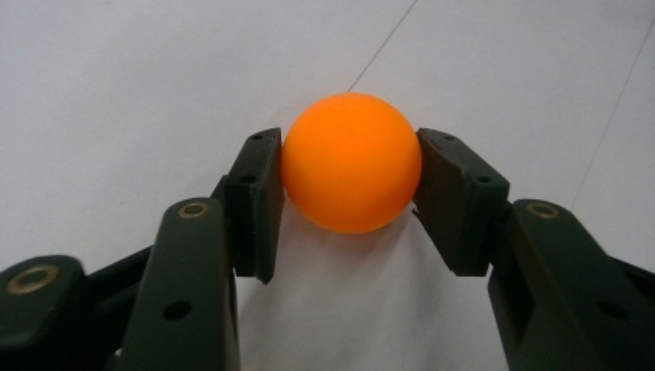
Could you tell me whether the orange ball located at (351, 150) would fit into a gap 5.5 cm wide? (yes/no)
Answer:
yes
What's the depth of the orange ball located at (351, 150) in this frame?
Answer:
approximately 8.8 cm
